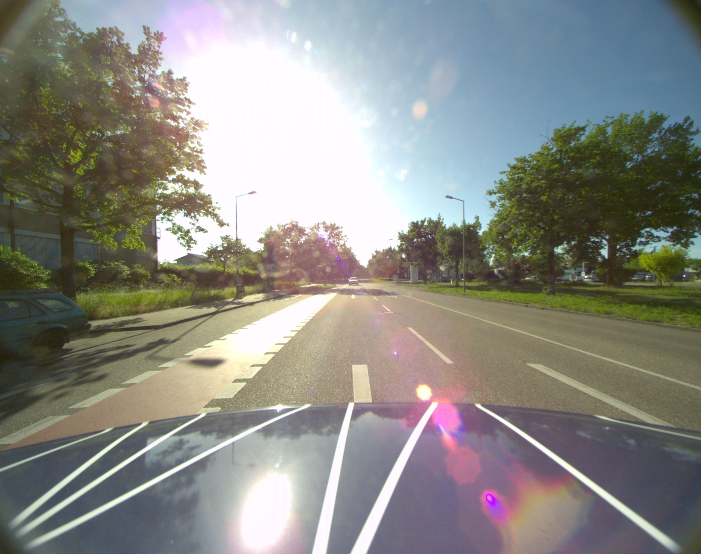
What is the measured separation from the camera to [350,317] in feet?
33.6

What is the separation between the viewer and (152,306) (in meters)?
12.4

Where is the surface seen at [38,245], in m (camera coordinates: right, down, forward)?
(-20.18, -2.19, 15.83)

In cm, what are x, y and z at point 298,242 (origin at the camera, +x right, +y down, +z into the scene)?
(-1037, -719, 4773)

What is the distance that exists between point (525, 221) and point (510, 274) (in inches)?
851

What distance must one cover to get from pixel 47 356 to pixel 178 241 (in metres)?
11.4

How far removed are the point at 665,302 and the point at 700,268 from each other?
21.5 feet

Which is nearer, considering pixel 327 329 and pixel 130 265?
pixel 327 329

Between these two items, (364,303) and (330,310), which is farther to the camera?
(364,303)

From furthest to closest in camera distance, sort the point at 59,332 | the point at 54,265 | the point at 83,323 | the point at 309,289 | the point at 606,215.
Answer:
the point at 309,289, the point at 54,265, the point at 606,215, the point at 83,323, the point at 59,332

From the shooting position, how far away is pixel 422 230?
38.6 meters

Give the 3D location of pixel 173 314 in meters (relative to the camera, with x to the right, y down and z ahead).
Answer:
(-8.50, 1.64, 11.72)

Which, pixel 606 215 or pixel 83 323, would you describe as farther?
pixel 606 215

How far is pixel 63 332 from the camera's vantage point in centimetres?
572

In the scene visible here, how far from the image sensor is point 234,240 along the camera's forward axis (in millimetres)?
23552

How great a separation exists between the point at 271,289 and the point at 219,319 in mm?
18019

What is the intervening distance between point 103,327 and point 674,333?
18.6 metres

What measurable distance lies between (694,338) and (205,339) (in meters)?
14.0

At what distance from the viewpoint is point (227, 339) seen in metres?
7.19

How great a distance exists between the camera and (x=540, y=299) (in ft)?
46.8

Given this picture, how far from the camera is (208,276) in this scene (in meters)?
24.8

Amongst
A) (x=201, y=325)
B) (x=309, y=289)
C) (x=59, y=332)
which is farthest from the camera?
(x=309, y=289)

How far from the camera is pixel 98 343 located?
695 centimetres
